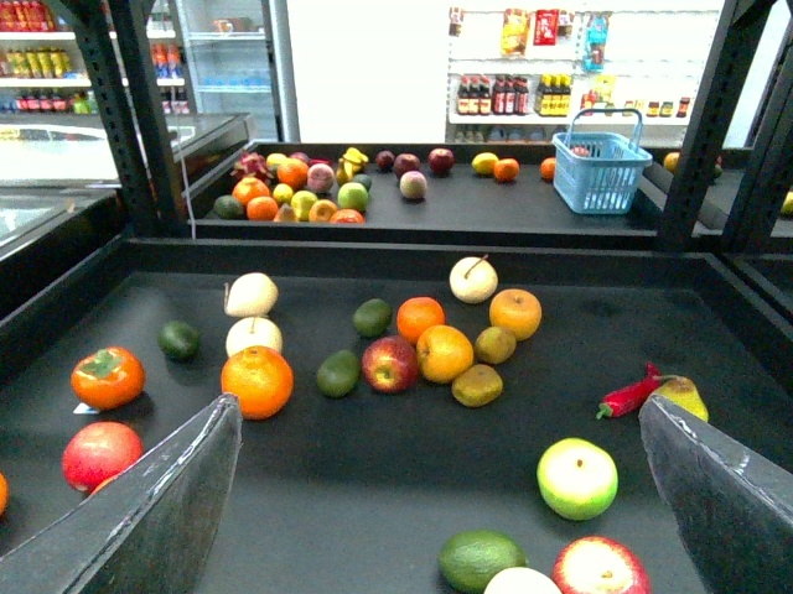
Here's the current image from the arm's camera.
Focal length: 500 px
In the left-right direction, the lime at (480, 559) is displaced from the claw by 2.8 in right.
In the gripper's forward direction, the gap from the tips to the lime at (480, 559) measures 8.0 in.
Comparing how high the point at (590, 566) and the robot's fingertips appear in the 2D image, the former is lower.
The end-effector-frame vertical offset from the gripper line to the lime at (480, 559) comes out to 14.7 in down.
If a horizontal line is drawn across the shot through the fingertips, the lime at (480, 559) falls below it.
